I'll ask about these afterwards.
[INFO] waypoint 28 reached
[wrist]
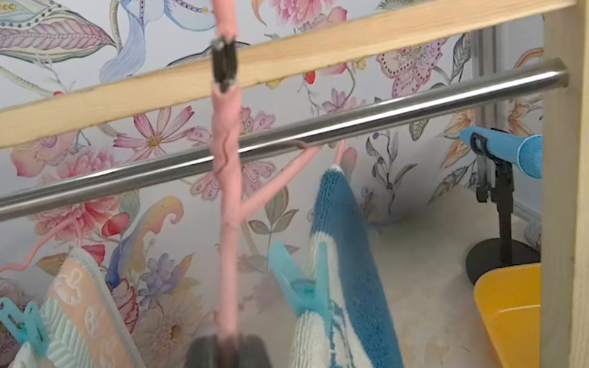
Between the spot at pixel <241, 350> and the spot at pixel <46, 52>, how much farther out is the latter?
42.1 cm more distance.
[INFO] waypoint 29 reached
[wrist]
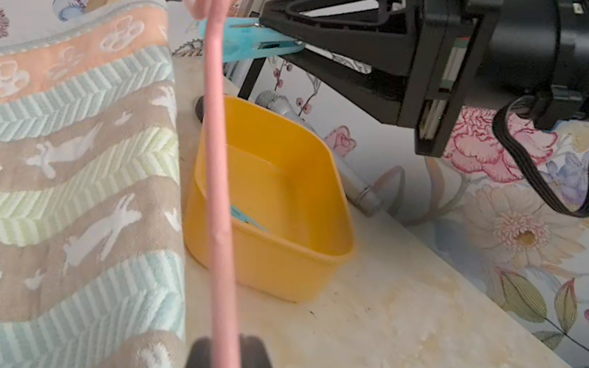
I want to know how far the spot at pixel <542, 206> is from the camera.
Roughly 70.8 cm.
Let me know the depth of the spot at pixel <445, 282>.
Approximately 65.9 cm.
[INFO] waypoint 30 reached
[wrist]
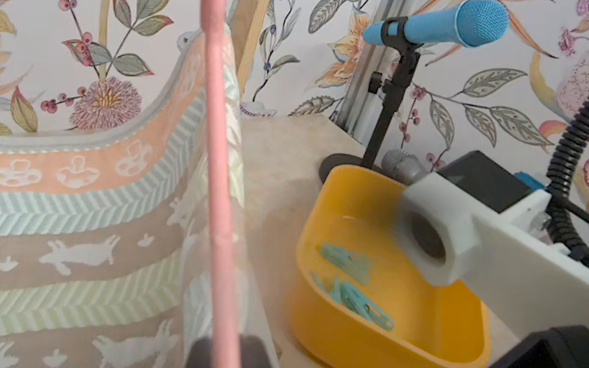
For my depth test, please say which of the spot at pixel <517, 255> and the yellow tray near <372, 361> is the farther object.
My answer is the yellow tray near <372, 361>.
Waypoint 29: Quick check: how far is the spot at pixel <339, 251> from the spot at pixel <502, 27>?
I'd say 31.5 cm.
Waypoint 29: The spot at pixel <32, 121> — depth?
Its depth is about 25.5 cm.
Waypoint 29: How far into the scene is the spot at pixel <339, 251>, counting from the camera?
Approximately 50.1 cm.
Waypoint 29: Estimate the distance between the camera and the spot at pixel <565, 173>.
About 68.5 cm.
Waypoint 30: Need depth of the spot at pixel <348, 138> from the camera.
The spot at pixel <348, 138> sits about 83.6 cm away.
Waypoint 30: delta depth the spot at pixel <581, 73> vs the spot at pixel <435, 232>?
by 48.4 cm
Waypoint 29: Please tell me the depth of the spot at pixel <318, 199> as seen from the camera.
Roughly 59.1 cm from the viewpoint.
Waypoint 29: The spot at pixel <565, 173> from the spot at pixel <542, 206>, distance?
It's about 5.0 cm.
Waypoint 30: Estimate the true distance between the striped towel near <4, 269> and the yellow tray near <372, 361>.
Around 28.2 cm, point to point.
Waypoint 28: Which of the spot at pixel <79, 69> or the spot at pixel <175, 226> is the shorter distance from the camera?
the spot at pixel <79, 69>
